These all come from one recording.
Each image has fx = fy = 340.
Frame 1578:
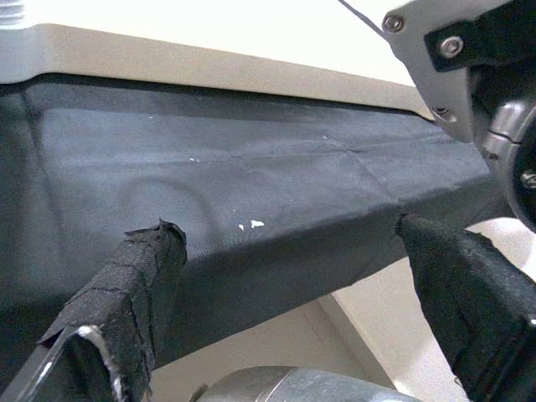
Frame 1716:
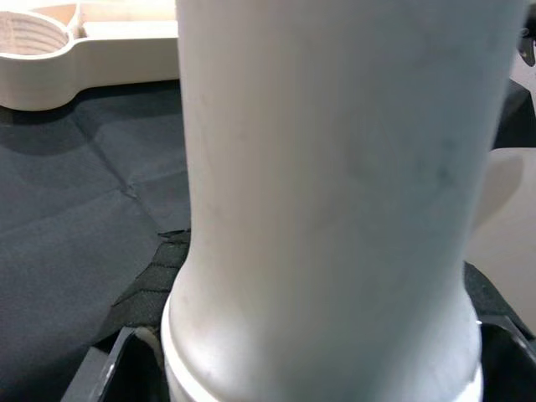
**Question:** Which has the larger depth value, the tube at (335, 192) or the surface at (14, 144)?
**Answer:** the surface at (14, 144)

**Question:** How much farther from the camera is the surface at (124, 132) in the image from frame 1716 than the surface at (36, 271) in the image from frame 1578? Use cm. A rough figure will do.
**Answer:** 7 cm

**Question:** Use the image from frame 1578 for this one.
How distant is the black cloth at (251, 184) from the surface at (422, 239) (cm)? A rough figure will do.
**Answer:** 15 cm

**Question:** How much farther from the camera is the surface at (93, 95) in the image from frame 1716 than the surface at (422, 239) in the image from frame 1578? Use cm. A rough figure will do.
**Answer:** 14 cm

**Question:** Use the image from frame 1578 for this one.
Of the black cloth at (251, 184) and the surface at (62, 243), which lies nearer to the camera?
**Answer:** the surface at (62, 243)

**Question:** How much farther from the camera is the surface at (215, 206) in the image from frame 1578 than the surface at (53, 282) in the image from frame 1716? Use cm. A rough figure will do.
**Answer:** 7 cm

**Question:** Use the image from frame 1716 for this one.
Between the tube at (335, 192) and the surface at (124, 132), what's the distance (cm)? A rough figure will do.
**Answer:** 20 cm

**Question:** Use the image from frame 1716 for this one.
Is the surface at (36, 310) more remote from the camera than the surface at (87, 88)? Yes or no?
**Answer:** no

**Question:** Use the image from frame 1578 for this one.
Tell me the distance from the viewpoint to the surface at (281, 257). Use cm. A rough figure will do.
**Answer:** 22 cm

